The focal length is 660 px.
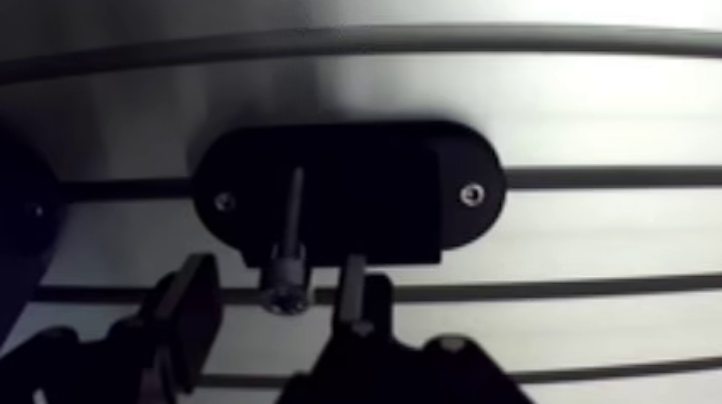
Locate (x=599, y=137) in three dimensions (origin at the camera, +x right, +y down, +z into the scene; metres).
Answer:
(0.079, -0.022, 0.207)

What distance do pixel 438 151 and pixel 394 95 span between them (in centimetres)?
2.2

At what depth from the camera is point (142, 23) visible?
0.636ft

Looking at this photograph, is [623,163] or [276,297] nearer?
[276,297]

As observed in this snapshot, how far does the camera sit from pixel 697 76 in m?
0.192

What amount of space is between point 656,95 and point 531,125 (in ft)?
0.143

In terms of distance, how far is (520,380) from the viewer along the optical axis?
0.908ft

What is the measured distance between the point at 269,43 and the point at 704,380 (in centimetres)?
24.1

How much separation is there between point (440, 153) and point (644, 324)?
12.3 centimetres

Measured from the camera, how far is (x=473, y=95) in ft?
0.663

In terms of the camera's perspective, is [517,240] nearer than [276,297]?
No

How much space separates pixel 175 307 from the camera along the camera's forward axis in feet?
0.474

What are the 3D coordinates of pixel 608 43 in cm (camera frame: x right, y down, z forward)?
(7.8, -5.1, 19.5)

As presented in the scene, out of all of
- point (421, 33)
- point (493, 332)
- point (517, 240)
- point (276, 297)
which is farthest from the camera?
point (493, 332)

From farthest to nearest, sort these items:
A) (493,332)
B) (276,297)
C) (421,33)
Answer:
(493,332) > (421,33) > (276,297)

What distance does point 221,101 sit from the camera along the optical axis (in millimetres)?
208

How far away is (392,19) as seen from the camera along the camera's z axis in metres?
0.190

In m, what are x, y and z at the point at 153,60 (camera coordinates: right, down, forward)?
(-0.069, -0.047, 0.206)

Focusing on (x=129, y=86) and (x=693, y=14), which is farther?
(x=129, y=86)

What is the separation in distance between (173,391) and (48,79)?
125mm

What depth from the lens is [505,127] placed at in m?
0.207

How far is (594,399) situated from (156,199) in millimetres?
208

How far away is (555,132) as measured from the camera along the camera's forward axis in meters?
0.207
